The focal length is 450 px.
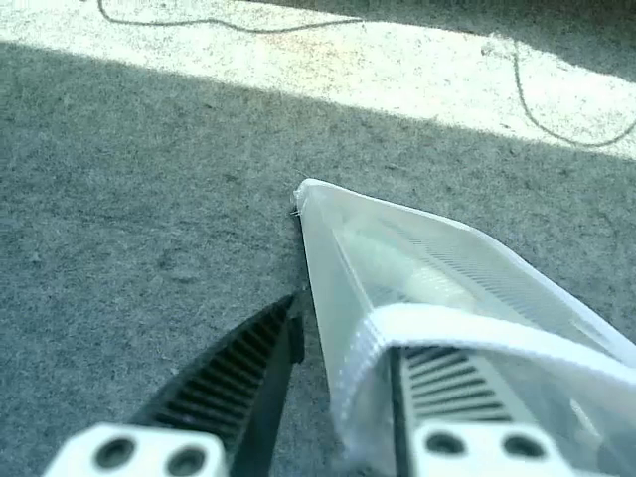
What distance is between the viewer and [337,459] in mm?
274

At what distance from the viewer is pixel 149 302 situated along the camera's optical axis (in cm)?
29.1

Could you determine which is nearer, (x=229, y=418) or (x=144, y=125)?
(x=229, y=418)

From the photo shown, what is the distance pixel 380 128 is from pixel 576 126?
0.468 feet

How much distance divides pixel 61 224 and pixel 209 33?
17.2cm

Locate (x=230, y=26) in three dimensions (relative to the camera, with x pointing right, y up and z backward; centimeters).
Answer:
(-6.6, 15.9, -33.5)

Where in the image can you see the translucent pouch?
(498, 279)

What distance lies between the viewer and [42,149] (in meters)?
0.31

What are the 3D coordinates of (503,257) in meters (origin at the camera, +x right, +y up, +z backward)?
(0.122, -0.012, -0.297)

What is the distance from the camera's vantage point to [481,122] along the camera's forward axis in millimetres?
324

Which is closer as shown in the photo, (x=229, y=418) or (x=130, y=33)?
(x=229, y=418)

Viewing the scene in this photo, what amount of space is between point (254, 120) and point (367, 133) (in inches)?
3.17

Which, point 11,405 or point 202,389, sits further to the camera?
point 11,405

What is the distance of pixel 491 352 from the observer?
10.0 centimetres

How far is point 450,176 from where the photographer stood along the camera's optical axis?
12.39 inches

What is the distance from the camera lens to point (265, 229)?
0.30 meters

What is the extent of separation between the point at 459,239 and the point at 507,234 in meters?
0.04

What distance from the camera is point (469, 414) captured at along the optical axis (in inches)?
3.25
